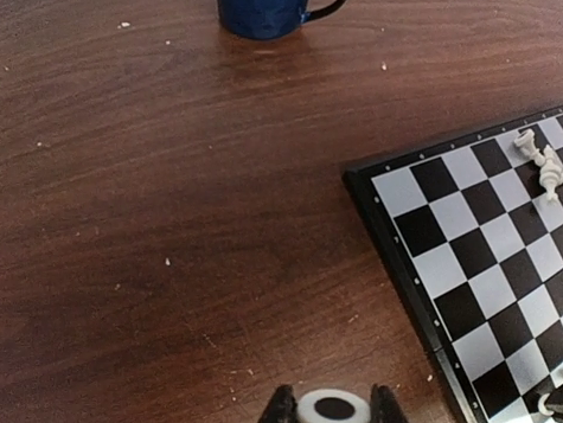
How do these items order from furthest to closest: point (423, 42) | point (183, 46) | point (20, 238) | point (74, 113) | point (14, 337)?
point (423, 42)
point (183, 46)
point (74, 113)
point (20, 238)
point (14, 337)

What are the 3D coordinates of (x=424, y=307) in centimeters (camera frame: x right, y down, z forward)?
(9.4, 6.5, 24.8)

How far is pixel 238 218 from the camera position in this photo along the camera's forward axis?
279 mm

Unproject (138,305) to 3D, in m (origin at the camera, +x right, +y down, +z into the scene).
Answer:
(-0.096, 0.062, 0.251)

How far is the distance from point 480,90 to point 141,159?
316mm

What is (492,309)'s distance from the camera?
249 millimetres

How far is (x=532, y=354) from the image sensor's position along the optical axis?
23.8 cm

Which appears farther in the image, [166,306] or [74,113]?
[74,113]

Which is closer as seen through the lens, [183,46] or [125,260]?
[125,260]

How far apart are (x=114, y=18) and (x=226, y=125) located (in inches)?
7.05

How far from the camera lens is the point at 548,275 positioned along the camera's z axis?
26.1 centimetres

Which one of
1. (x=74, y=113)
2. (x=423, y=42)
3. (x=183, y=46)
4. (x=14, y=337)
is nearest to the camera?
(x=14, y=337)

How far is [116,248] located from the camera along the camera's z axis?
0.865 ft

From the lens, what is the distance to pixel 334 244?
0.277 metres

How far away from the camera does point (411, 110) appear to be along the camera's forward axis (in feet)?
1.072

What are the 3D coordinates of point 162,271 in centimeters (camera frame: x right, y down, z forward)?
(-8.0, 4.1, 26.1)

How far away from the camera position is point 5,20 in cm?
33.8

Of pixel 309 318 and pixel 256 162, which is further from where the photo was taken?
pixel 256 162

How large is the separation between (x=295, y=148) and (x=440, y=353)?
0.597 feet

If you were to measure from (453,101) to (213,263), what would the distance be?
0.839ft

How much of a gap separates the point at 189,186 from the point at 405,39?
256 mm

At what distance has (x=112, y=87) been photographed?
312 millimetres

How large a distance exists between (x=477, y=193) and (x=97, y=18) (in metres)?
0.388
